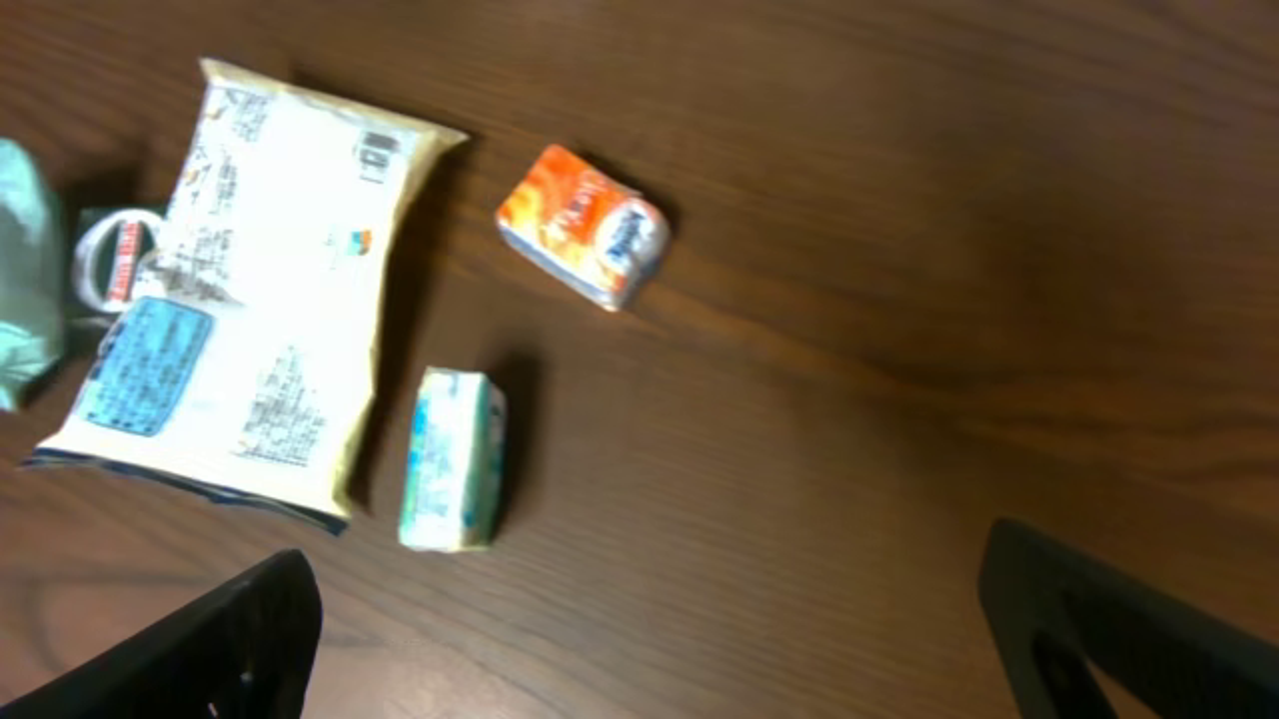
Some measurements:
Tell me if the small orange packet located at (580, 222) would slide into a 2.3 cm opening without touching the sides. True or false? false
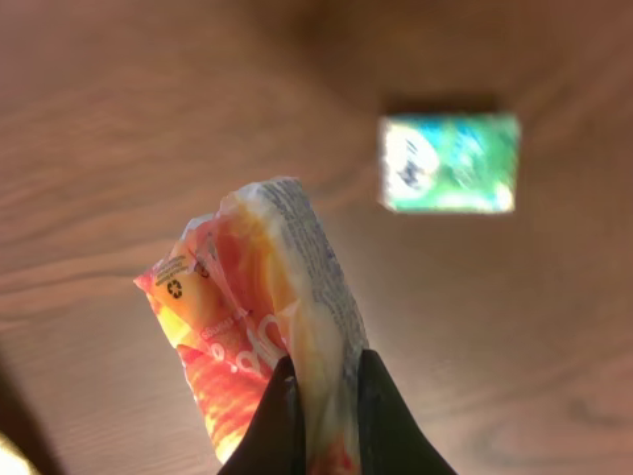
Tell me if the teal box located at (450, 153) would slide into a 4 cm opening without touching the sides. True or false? false
